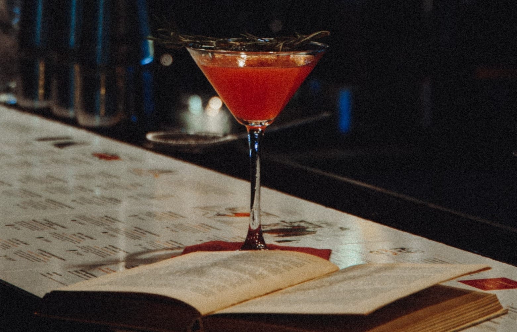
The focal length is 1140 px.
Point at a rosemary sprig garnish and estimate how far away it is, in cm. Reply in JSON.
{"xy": [236, 42], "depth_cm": 92.4}
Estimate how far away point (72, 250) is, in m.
0.974
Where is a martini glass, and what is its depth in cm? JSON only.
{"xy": [256, 99], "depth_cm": 94.3}
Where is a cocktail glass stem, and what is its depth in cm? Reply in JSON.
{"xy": [255, 195], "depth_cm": 95.2}
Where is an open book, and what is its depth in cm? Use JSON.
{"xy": [273, 297], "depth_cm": 79.2}
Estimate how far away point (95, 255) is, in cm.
95.8
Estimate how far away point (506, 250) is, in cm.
100.6
